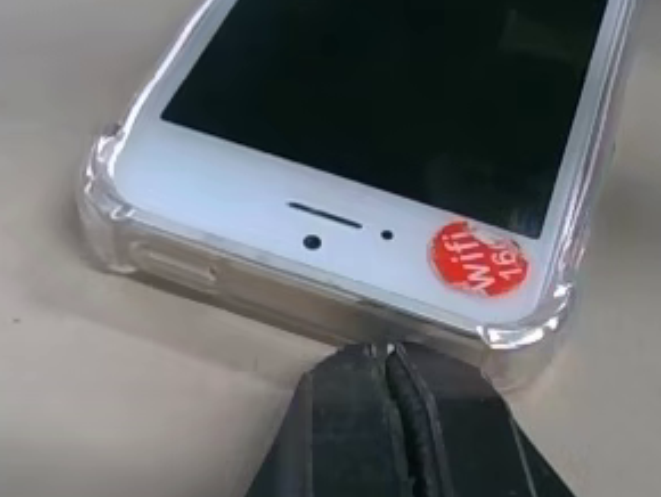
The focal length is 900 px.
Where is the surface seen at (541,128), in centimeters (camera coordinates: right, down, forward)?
(2.8, -1.6, 12.2)

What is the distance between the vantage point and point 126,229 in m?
0.11

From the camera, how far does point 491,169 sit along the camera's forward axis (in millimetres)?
117

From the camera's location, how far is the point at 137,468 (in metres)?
0.10

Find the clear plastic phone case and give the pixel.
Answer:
[128,220]

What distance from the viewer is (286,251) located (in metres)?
0.10

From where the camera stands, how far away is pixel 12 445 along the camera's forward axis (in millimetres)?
95

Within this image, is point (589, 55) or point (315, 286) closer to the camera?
point (315, 286)

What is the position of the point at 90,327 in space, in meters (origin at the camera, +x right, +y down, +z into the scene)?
(-0.029, 0.009, 0.107)

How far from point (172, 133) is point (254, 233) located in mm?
19

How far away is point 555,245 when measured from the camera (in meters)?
0.11

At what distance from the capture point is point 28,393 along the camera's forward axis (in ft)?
0.33

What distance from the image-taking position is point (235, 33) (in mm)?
128

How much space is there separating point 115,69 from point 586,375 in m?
0.08
